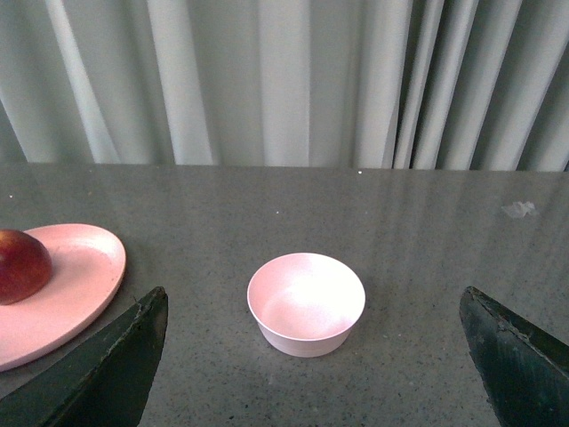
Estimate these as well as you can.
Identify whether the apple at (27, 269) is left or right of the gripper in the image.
Left
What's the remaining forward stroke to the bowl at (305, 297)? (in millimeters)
About 244 mm
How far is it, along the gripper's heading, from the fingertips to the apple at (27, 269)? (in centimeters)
About 24.4 cm
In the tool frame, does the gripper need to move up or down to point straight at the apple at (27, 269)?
Down
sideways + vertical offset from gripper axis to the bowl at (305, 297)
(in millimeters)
Right 16 mm and down 225 mm
